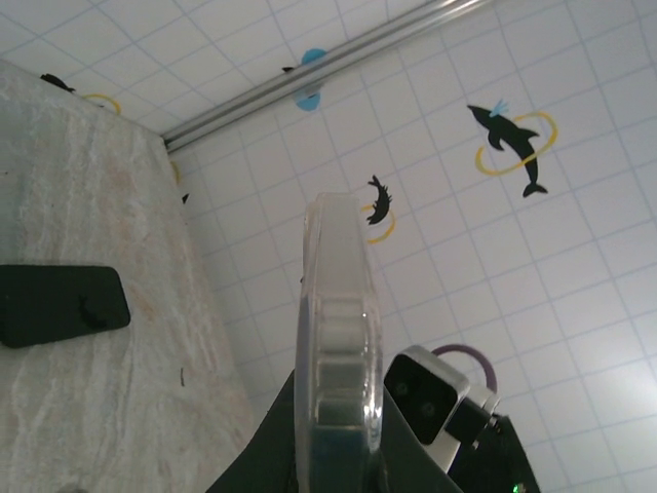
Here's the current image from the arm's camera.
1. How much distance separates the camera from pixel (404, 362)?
Approx. 234 mm.
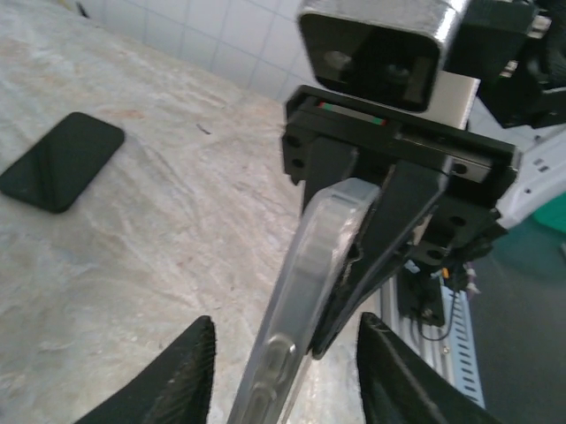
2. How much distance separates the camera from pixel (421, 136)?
Approx. 144 mm.
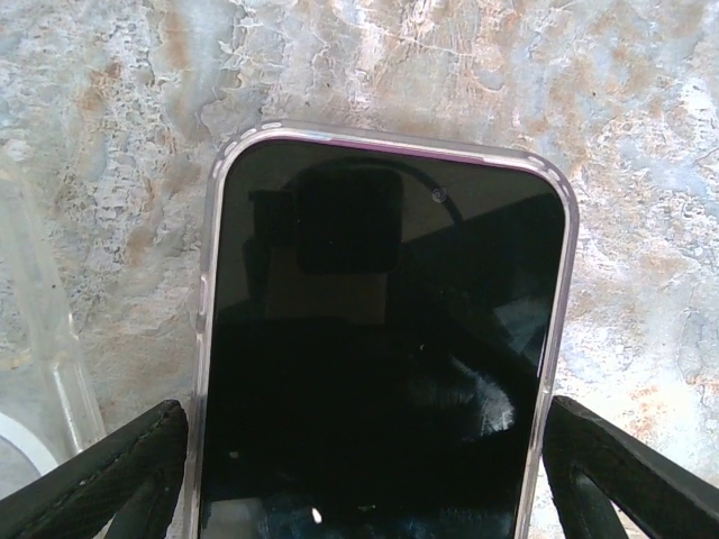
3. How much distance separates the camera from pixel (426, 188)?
Approx. 87 mm.
